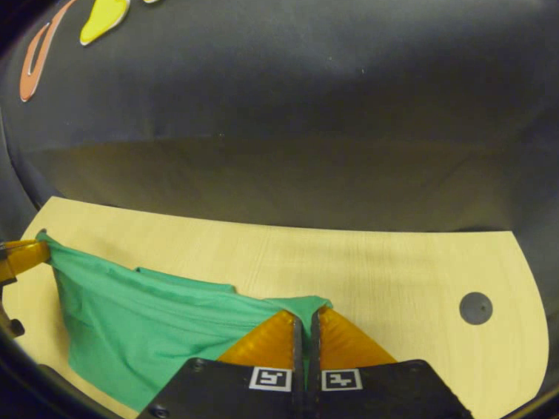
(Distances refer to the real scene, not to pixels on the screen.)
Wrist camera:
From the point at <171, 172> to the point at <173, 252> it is 5 inches.
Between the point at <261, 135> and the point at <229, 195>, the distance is 5 inches.
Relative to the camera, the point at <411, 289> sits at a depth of 10 inches.
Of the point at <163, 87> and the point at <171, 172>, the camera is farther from the point at <171, 172>.
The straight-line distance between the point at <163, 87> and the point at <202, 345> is 11 inches.
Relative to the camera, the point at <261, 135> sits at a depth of 8 inches.
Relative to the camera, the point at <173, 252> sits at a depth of 13 inches.
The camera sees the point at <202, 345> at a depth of 8 inches.
